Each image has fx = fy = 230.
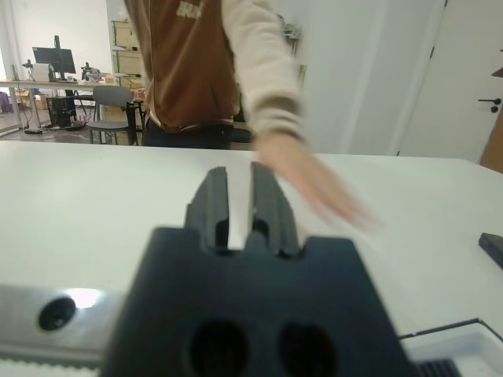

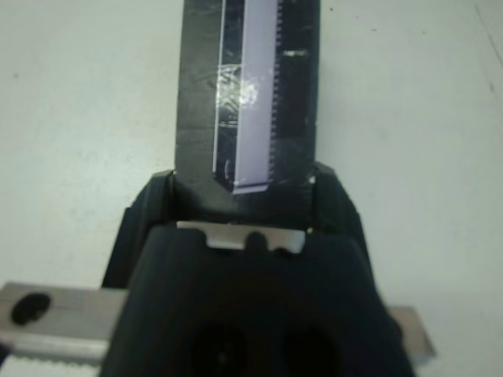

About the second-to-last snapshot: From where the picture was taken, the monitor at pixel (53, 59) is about 3.03 m away.
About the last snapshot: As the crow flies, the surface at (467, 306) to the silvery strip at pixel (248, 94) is 0.15 m.
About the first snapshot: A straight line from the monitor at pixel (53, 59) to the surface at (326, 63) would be 3.45 m long.
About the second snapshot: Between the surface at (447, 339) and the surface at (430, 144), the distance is 0.10 m.
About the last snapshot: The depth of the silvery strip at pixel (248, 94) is 0.09 m.
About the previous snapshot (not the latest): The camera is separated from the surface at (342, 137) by 2.70 m.
